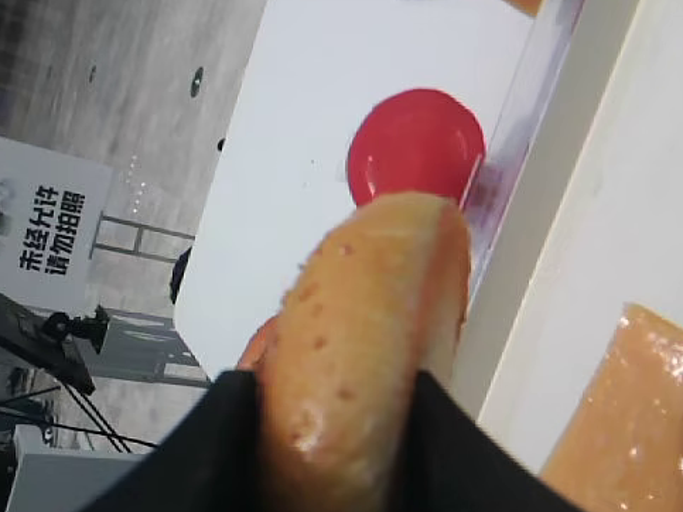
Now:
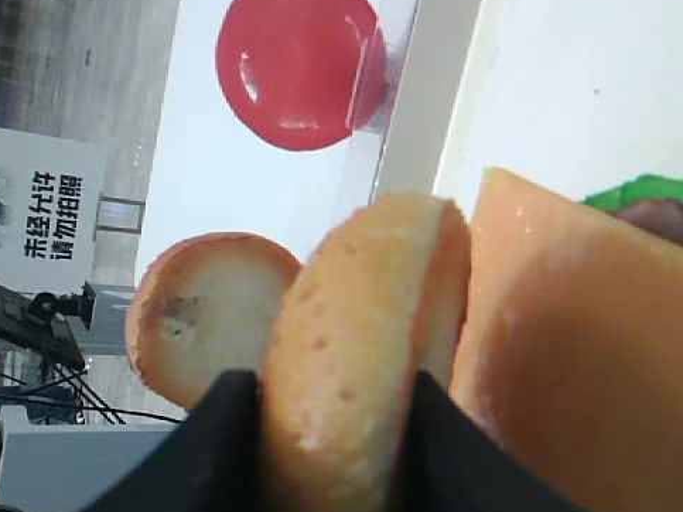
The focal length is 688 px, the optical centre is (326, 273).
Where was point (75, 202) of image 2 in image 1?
[75, 219]
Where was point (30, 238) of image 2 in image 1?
[27, 250]
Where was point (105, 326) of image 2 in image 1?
[115, 350]
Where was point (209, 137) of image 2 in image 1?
[274, 197]
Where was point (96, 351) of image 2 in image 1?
[103, 375]
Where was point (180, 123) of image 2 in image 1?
[239, 177]
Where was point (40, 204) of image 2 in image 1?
[40, 217]
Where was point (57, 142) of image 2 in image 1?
[64, 158]
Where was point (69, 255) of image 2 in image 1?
[64, 270]
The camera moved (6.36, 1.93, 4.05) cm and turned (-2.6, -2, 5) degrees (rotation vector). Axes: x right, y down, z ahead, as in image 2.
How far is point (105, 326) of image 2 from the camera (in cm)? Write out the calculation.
In image 1: (115, 350)
Lens distortion: small
With the camera's turn undone = (115, 350) rotated by (2.6, 2, -5) degrees = (148, 335)
Parallax in x = 148 - 105 = 43 px
Pixels from centre = 148 - 326 = -178 px
Depth = (focal length * move right - pixels from centre * move ahead) / parallax = (688 * 6.36 - (-178) * 4.05) / 43 = (4375.68 - (-720.9)) / 43 = 5096.58 / 43 = 118.5 cm
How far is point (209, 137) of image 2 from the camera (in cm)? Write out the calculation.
In image 1: (274, 197)
Lens distortion: small
With the camera's turn undone = (274, 197) rotated by (2.6, 2, -5) degrees = (290, 169)
Parallax in x = 290 - 209 = 81 px
Pixels from centre = 290 - 326 = -36 px
Depth = (focal length * move right - pixels from centre * move ahead) / parallax = (688 * 6.36 - (-36) * 4.05) / 81 = (4375.68 - (-145.8)) / 81 = 4521.48 / 81 = 55.8 cm
